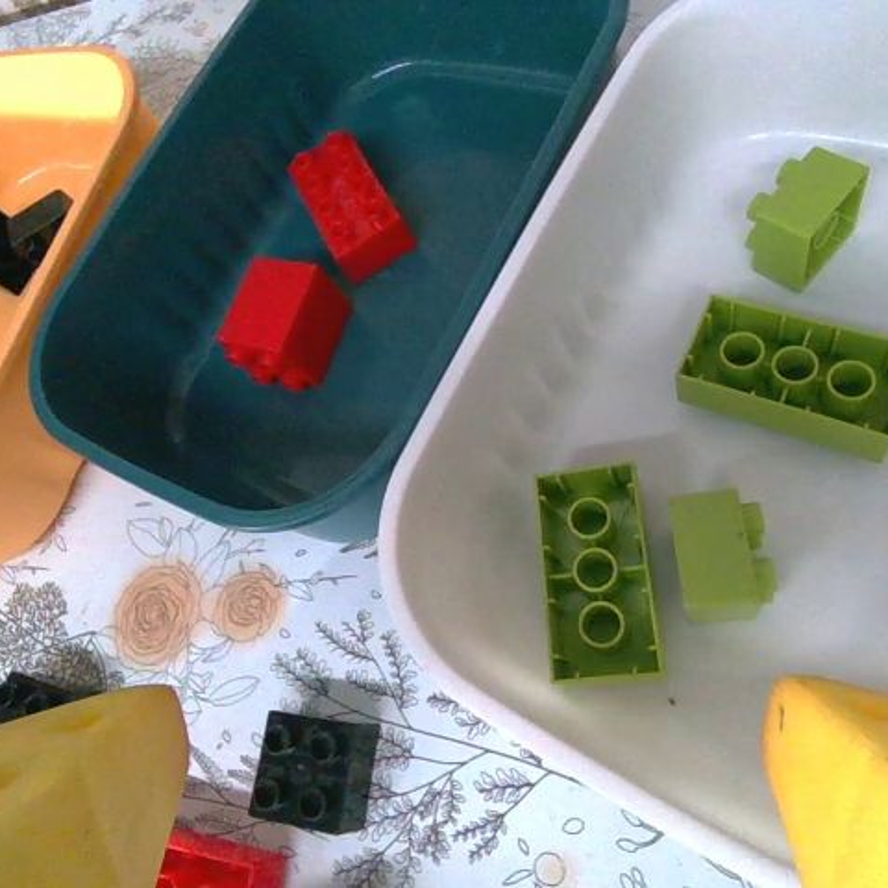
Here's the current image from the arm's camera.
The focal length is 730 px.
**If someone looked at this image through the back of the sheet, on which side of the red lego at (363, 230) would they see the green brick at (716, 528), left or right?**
left

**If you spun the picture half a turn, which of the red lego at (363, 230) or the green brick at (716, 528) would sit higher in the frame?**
the green brick

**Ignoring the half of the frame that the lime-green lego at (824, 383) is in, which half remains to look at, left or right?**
left

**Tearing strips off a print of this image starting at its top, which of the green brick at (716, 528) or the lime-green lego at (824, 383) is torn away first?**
the lime-green lego

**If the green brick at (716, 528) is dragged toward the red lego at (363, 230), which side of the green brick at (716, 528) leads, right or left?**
left

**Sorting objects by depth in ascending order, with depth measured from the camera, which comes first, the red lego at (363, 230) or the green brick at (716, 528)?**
the green brick

